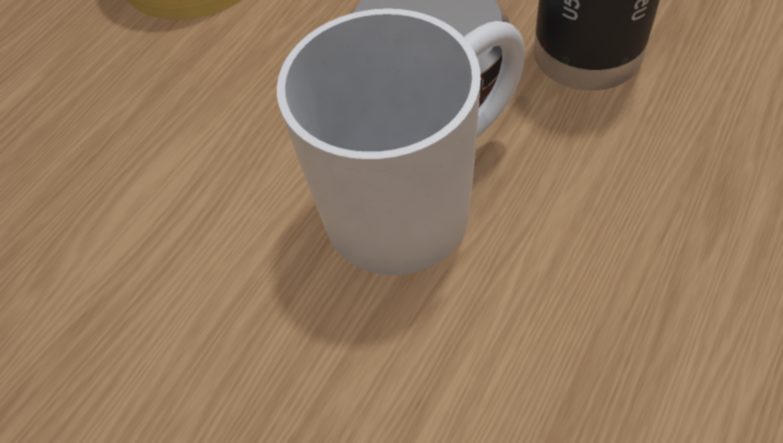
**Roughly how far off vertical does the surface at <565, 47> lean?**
~0°

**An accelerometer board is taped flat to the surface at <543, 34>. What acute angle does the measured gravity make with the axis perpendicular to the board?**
~90°

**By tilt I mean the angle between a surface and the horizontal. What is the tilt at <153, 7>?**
~90°

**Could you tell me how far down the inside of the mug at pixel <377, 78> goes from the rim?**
~8.5 cm

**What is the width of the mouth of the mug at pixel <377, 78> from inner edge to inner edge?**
~7.0 cm

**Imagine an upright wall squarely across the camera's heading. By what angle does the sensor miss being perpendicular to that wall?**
~33°

